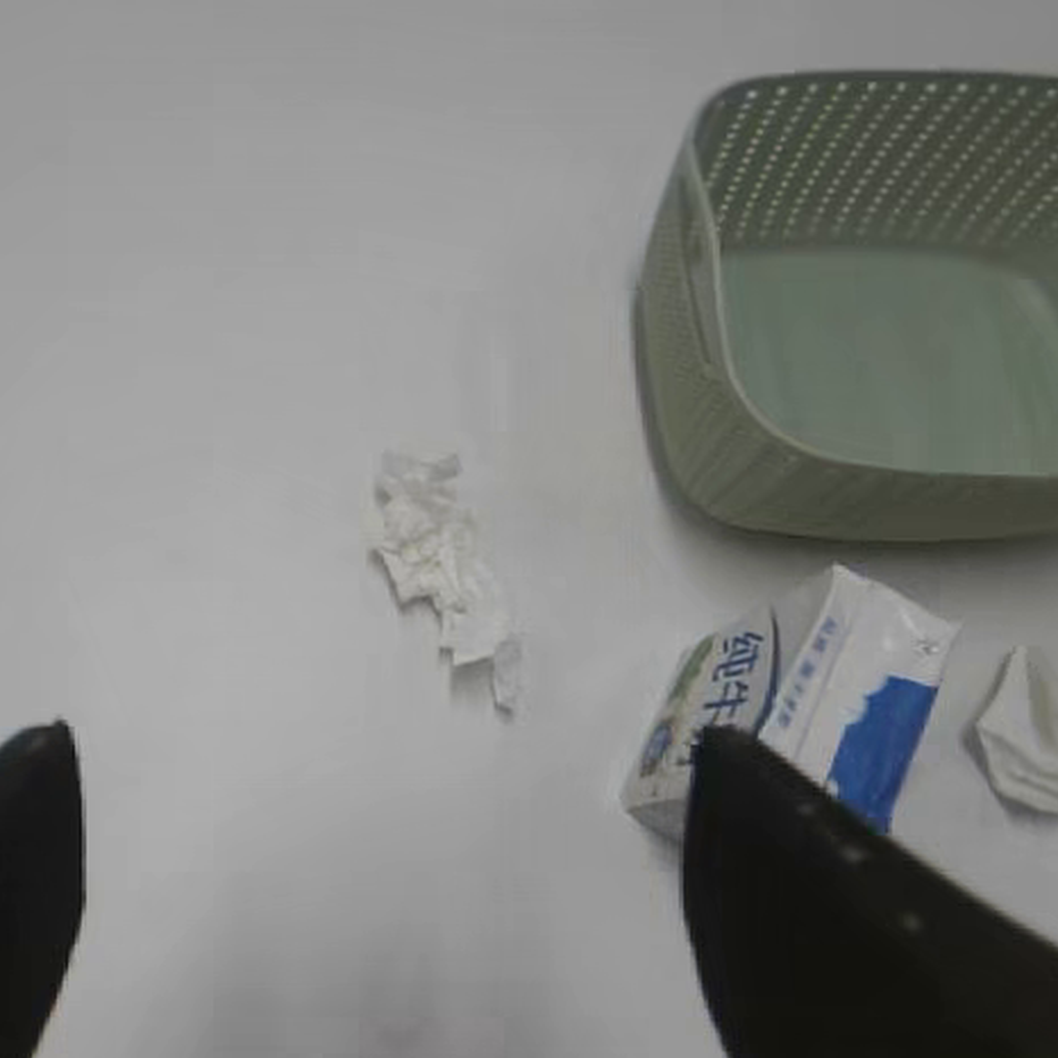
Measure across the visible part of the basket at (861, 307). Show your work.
True size ≈ 16.0 cm
Edges: (861, 73), (861, 539)
Size in pixels = 539 − 73 = 466 px
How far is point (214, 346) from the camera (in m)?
0.430
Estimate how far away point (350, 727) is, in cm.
38.1
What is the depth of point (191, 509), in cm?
40.5
